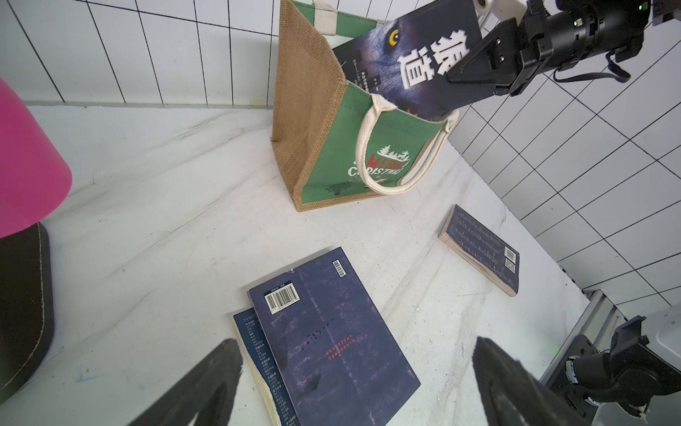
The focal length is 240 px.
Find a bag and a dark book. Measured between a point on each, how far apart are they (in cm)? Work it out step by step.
Bag: at (348, 145), depth: about 34.7 cm
Dark book: at (348, 376), depth: about 28.8 cm
Offset in the image plane: about 27.6 cm
Depth offset = 34.7 - 28.8 = 5.9 cm
Straight-line distance = sqrt(offset in the image plane^2 + depth offset^2) = sqrt(27.6^2 + 5.9^2) = 28.2 cm
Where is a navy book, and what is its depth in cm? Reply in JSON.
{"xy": [252, 336], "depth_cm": 28.3}
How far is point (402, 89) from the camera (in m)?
0.349
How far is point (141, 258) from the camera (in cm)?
29.9
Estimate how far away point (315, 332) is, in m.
0.301
